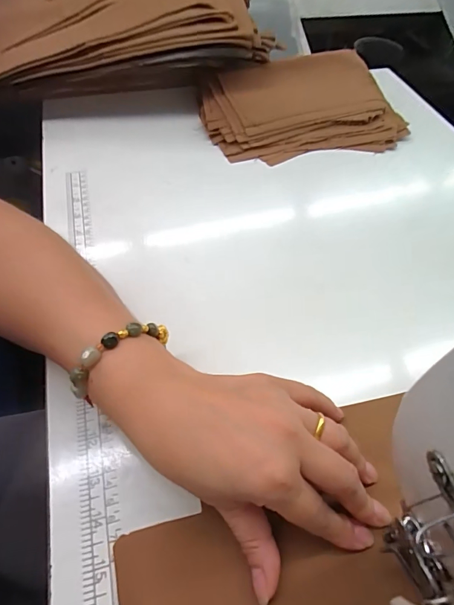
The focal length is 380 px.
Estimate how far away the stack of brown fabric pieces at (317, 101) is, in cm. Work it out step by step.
Edge pixels: (202, 120), (385, 98)
Actual size ~ 24.4 cm
Size in the image = sqrt((385 - 202)**2 + (120 - 98)**2) = 184 px
Distance = focal length * actual size / size in the image = 380 * 24.4 / 184 = 50.4 cm
